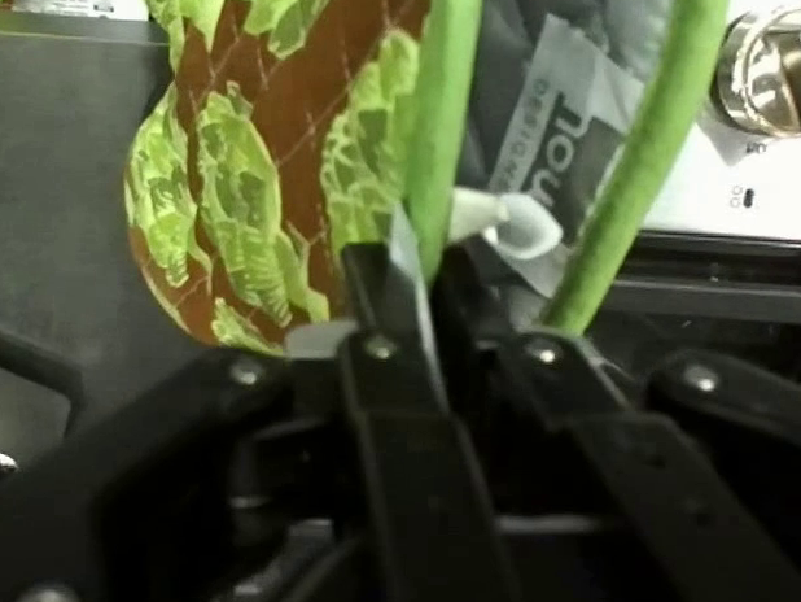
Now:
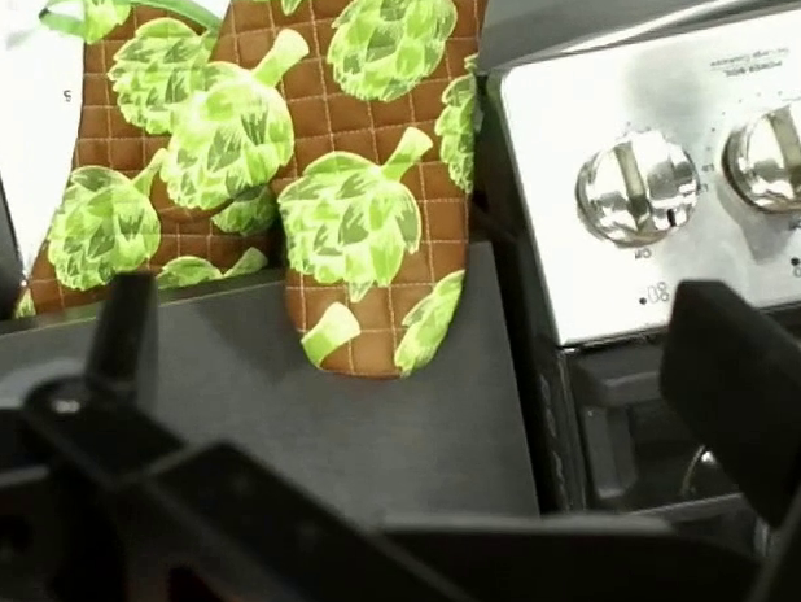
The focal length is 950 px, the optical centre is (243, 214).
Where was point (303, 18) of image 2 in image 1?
out of view
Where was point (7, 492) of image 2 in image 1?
on the gripper
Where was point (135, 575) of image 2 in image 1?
on the gripper
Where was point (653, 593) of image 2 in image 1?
on the gripper
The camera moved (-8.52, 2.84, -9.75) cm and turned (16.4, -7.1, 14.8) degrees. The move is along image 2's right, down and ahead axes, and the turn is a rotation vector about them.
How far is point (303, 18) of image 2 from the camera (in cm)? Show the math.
Match in image 1: out of view, so can't triangulate
Depth ≈ 51.8 cm
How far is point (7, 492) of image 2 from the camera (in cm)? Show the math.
Match in image 1: it moves with the camera, so can't triangulate
Depth ≈ 10.9 cm
